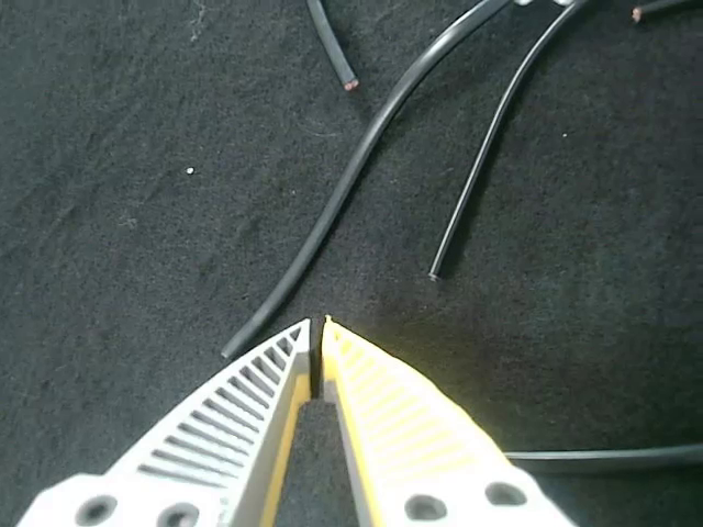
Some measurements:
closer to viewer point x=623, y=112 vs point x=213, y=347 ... point x=623, y=112
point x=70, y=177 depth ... 16.8 centimetres
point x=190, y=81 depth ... 16.0 centimetres
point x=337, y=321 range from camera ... 14.0 centimetres
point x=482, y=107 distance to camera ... 13.5 centimetres
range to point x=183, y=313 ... 15.2 centimetres
